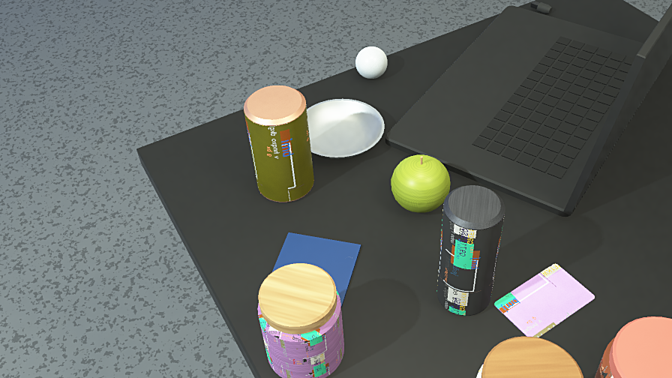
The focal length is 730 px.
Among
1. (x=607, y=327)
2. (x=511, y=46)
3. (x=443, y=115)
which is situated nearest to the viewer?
(x=607, y=327)

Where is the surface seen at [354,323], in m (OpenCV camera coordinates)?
(0.018, 0.131, 0.710)

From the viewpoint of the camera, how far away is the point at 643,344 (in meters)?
0.502

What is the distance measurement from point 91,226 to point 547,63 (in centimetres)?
126.3

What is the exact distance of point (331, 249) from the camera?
0.774 m

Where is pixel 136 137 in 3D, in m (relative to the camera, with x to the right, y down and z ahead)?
(-0.563, -0.145, 2.056)

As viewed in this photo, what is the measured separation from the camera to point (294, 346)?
61.7 centimetres

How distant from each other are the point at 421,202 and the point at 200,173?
0.274m

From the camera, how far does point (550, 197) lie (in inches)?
31.40

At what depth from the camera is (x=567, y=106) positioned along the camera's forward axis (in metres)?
0.903

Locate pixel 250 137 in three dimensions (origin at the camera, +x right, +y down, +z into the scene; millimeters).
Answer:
(-91, -55, 777)

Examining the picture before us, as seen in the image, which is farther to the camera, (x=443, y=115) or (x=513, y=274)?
(x=443, y=115)

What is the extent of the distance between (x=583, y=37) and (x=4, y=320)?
1.354m

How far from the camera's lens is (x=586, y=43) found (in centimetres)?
99.6

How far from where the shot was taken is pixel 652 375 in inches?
19.11

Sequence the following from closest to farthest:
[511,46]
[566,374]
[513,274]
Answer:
[566,374] < [513,274] < [511,46]

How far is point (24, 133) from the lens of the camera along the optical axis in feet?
6.882

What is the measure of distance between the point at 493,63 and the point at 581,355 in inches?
17.48

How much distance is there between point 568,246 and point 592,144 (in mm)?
156

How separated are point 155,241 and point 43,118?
64.8 centimetres

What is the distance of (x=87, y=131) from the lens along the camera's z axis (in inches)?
82.17

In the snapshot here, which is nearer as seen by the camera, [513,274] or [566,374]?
[566,374]
